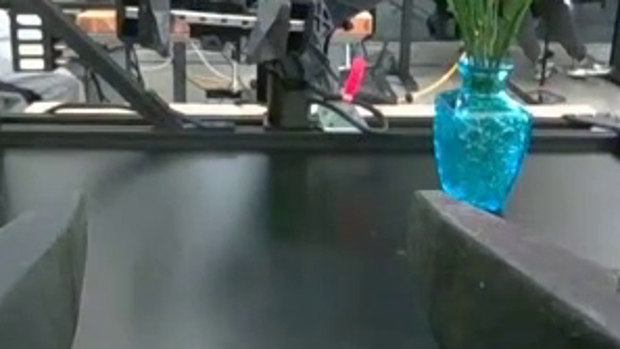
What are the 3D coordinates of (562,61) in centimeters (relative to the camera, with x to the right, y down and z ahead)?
(157.6, -73.1, 455.0)

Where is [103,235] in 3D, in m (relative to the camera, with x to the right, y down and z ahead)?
(-0.173, 0.051, 0.552)

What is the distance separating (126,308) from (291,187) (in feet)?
0.833

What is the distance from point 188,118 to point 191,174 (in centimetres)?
11.0

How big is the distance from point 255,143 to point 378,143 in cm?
13.7

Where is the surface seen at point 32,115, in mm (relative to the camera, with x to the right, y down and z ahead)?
(-344, -71, 795)

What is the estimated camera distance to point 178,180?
66.9cm

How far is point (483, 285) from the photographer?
90mm

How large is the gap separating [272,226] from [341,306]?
0.128 meters

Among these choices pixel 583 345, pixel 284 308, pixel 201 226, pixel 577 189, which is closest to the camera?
pixel 583 345

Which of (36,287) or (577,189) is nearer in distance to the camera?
(36,287)

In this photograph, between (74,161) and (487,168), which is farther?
(74,161)

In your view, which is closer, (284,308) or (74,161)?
(284,308)

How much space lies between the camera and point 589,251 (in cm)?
57.0

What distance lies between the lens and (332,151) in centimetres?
76.9

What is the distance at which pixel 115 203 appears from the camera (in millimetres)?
613

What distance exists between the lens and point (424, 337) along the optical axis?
1.476 ft

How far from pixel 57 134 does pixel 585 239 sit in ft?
1.782

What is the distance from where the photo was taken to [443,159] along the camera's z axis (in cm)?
63.1

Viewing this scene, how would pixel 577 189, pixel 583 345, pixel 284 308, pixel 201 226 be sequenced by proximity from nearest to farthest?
1. pixel 583 345
2. pixel 284 308
3. pixel 201 226
4. pixel 577 189

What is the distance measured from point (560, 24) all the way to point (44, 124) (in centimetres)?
412.0

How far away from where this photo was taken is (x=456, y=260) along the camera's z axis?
97 mm

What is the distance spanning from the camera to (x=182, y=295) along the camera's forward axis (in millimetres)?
475
